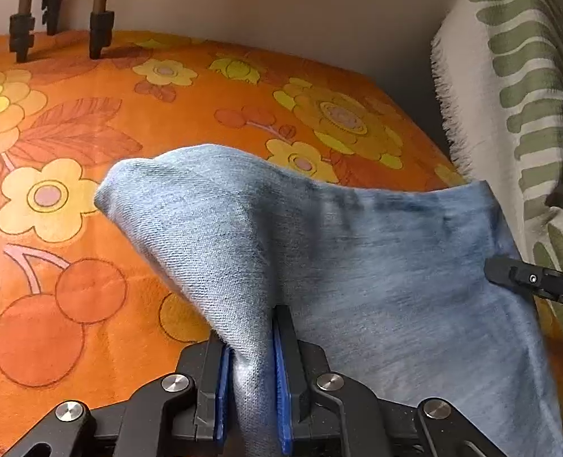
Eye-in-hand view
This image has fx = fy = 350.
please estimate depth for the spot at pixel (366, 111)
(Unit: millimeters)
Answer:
The spot at pixel (366, 111) has a depth from the camera of 448 mm.
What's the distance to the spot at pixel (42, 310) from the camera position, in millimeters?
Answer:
Along the camera's viewing axis, the spot at pixel (42, 310) is 135 mm out.
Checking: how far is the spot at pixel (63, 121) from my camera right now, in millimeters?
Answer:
The camera is separated from the spot at pixel (63, 121) by 220 mm.
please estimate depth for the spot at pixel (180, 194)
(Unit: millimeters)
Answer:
Along the camera's viewing axis, the spot at pixel (180, 194) is 111 mm out.
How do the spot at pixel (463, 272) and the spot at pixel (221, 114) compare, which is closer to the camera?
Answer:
Depth-wise, of the spot at pixel (463, 272) and the spot at pixel (221, 114), the nearer is the spot at pixel (463, 272).
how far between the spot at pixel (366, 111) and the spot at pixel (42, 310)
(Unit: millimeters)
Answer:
The actual distance between the spot at pixel (366, 111) and the spot at pixel (42, 310) is close to 437 mm.
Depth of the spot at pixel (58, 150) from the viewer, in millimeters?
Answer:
As far as I can tell, the spot at pixel (58, 150) is 200 mm from the camera.
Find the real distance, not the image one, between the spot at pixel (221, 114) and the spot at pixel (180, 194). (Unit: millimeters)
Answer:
The spot at pixel (221, 114) and the spot at pixel (180, 194) are 212 mm apart.
